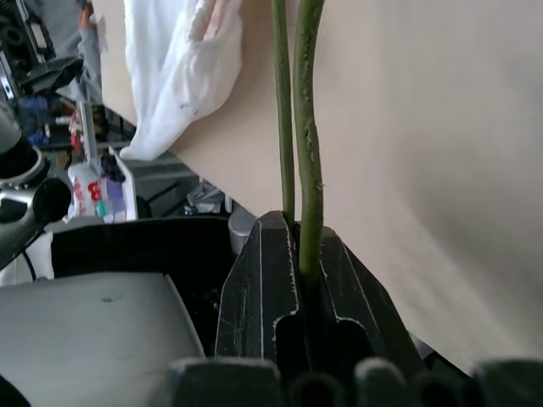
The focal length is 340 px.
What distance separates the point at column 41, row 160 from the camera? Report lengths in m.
It's about 0.463m away.

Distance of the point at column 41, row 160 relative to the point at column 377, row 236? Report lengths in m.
It comes to 0.486m.

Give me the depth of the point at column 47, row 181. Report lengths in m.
Close to 0.477m.

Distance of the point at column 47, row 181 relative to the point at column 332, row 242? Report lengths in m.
Approximately 0.522m.

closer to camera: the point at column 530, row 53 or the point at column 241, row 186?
Going with the point at column 530, row 53.

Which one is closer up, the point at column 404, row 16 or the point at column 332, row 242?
I'd say the point at column 332, row 242.

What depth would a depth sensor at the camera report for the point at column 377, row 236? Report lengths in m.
Around 0.150m.

